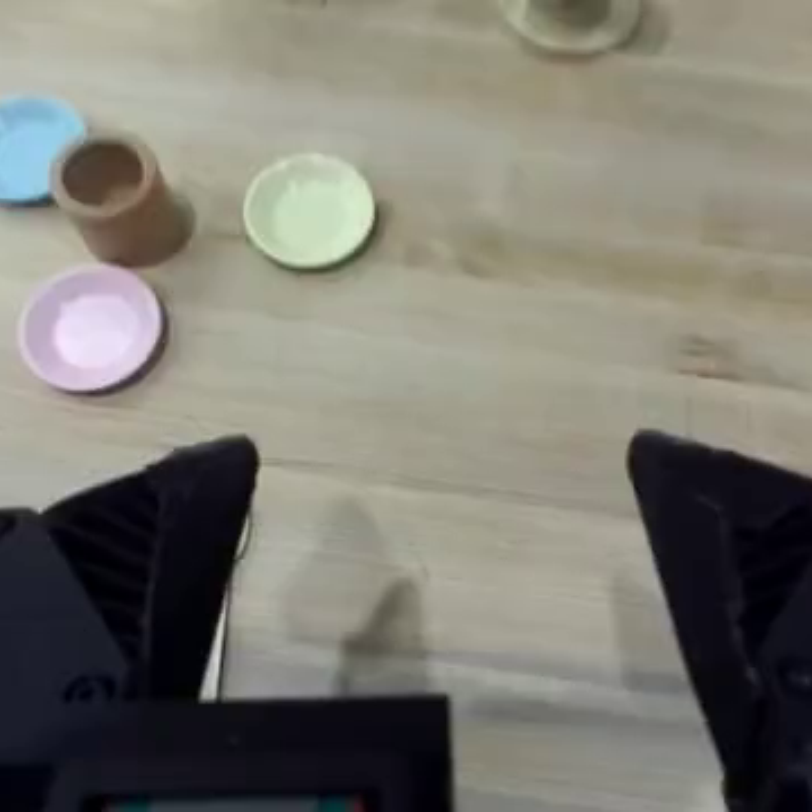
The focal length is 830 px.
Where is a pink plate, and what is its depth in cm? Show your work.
Pixel: (91, 328)
Edges: (16, 329), (165, 329)
Size in pixels = 165 − 16 = 149 px
Physical size ≈ 8.4 cm
Distance = focal length × physical size / size in pixels = 830 × 8.4 / 149 = 46.8 cm
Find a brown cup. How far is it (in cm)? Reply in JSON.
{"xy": [116, 197], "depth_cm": 49.3}
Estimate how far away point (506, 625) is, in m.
0.43
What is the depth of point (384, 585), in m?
0.44
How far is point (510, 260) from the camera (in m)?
0.51
